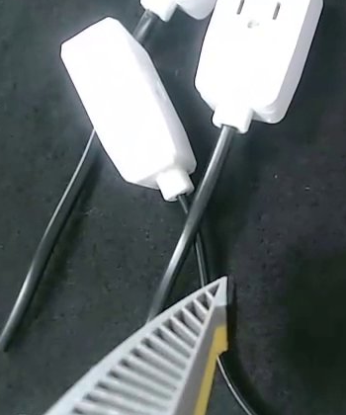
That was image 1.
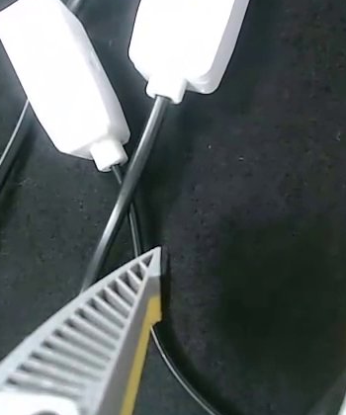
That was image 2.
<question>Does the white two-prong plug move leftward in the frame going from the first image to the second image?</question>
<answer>yes</answer>
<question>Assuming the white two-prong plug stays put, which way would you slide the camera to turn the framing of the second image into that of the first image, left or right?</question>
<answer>left</answer>
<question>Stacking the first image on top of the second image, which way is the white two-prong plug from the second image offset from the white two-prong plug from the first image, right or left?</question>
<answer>left</answer>
